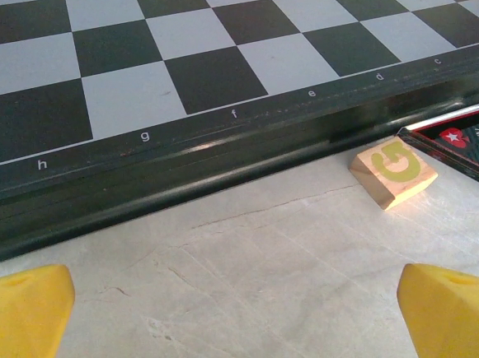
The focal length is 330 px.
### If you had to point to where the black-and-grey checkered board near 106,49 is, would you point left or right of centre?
left

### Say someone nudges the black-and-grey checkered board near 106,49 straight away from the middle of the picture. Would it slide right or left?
left

